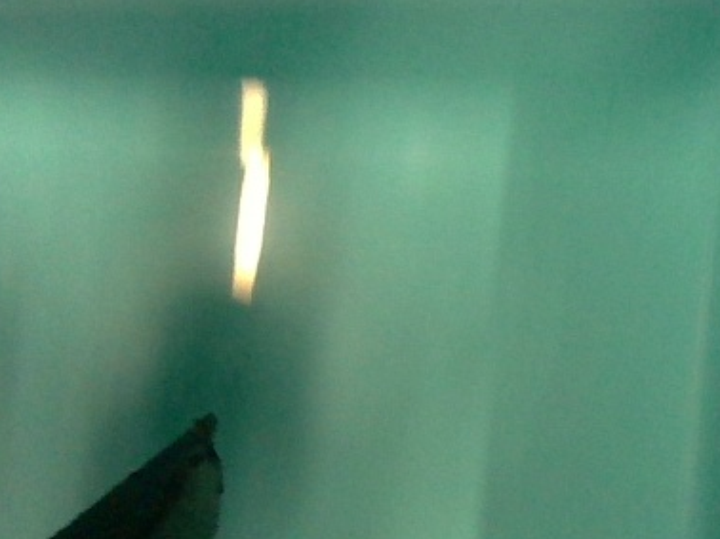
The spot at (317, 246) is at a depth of 0.22 meters.
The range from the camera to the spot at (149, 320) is 0.25 meters.
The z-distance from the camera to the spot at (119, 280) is 0.25 meters.
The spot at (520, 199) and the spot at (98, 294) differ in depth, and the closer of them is the spot at (520, 199).
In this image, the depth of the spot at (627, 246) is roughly 0.19 meters.
